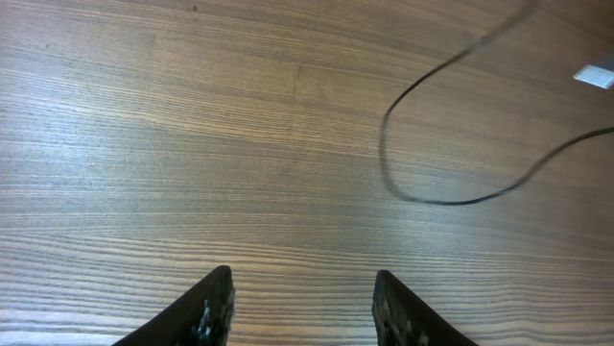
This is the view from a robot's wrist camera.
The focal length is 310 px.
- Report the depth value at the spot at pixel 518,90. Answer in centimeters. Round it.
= 49
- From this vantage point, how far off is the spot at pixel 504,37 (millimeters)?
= 482
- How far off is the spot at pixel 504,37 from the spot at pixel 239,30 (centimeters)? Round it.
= 41
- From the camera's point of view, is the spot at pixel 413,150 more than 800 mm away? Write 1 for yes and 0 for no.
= 0
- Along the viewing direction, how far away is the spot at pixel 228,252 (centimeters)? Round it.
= 35
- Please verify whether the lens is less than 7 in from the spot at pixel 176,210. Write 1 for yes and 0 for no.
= 0
